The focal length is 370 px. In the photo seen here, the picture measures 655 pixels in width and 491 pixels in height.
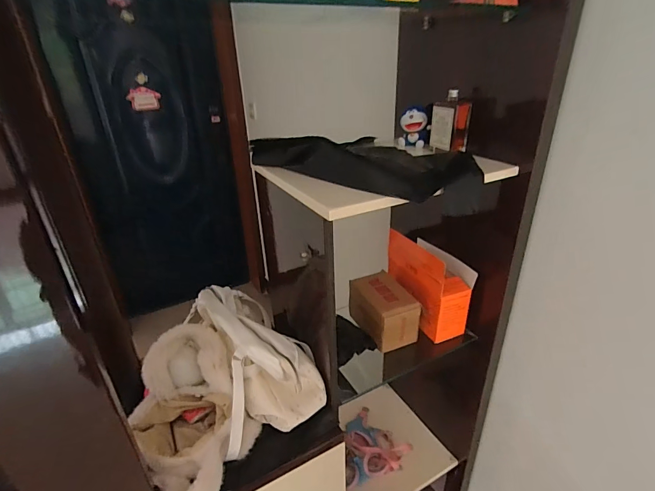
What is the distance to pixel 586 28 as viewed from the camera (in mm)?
568

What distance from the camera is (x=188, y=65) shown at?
6.845ft

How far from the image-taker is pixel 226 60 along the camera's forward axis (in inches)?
80.96

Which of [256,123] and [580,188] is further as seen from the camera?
[256,123]

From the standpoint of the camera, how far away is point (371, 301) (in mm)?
847

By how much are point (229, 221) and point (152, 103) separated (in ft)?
3.07

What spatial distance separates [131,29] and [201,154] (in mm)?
751

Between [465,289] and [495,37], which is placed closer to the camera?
[495,37]

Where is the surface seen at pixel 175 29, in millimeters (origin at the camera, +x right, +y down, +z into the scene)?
(-818, -1159, 1977)

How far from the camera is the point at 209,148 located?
2376 millimetres

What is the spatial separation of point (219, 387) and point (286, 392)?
120mm

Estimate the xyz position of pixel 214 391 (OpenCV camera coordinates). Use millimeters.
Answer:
(-203, 264, 665)

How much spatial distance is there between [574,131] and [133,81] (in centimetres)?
221.8

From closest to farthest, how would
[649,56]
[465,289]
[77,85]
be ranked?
[649,56] → [465,289] → [77,85]

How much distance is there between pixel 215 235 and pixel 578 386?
245.3 centimetres

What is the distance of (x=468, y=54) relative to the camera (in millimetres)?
747

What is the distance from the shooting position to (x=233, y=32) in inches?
76.44

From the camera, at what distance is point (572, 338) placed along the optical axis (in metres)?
0.72

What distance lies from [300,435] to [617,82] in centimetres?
76.3

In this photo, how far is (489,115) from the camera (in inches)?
30.29

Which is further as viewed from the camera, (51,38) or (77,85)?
(77,85)

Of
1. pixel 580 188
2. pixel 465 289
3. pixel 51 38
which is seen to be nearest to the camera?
pixel 580 188

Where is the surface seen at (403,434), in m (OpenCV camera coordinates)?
(0.241, 0.604, 1.177)
